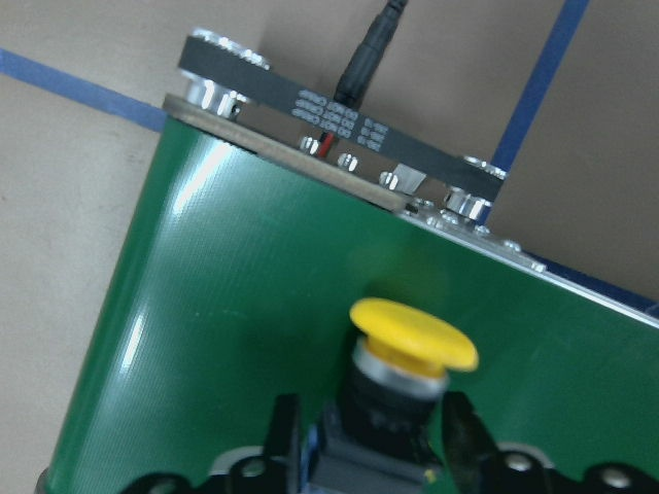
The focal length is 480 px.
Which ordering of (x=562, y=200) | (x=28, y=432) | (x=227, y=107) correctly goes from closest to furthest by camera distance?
1. (x=227, y=107)
2. (x=562, y=200)
3. (x=28, y=432)

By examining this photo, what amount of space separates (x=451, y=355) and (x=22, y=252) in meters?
0.199

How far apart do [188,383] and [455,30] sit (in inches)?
6.98

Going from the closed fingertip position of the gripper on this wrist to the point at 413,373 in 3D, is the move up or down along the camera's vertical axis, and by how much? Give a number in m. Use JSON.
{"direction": "up", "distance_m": 0.021}

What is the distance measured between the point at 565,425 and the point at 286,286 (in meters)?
0.116

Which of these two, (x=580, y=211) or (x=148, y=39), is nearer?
(x=148, y=39)

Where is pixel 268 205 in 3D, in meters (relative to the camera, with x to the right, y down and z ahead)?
(-0.020, -0.014, 0.148)

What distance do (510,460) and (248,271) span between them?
0.091m

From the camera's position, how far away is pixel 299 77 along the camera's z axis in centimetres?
20.6

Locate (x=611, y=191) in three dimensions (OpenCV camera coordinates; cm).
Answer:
(13.2, -2.7, 22.6)

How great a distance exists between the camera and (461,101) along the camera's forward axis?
212mm

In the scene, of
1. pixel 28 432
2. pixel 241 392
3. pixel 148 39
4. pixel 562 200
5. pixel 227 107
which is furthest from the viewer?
pixel 28 432

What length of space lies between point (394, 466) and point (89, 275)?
0.167 m

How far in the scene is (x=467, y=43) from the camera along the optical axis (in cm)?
20.6

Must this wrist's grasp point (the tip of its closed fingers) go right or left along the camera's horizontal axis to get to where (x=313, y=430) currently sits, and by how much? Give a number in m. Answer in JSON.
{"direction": "left", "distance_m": 0.018}

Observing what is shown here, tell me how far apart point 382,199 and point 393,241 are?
0.014 metres

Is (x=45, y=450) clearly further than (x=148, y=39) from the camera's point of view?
Yes

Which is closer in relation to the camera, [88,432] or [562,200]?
[88,432]

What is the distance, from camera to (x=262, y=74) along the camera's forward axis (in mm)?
141

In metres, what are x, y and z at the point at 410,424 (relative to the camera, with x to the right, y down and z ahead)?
(0.024, 0.054, 0.146)

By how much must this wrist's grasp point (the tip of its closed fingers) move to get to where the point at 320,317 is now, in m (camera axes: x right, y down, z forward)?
(-0.016, -0.035, -0.001)

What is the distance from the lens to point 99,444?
166 mm

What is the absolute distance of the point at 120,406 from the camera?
0.163 m

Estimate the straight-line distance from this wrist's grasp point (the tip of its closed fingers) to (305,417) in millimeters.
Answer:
23

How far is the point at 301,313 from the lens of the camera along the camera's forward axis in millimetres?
158

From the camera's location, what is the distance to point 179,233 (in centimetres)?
14.9

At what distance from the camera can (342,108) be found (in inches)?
5.99
